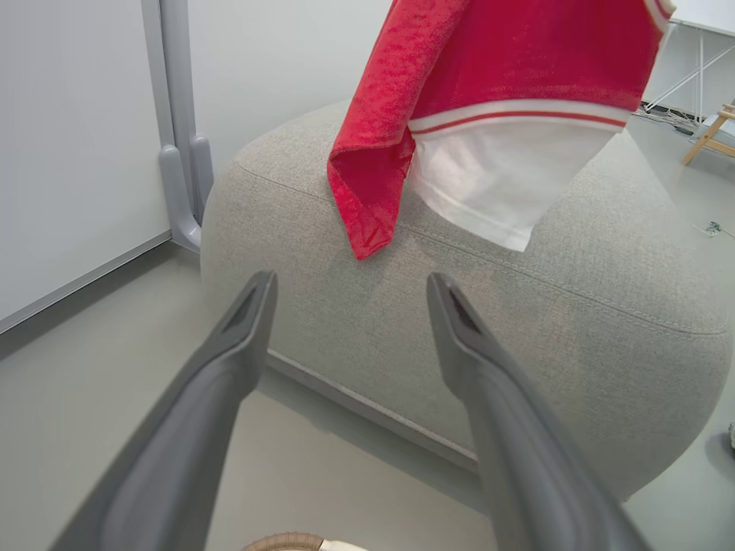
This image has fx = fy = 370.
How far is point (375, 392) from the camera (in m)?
0.417
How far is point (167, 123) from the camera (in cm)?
60.3
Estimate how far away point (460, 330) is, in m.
0.086
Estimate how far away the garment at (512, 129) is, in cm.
24.8
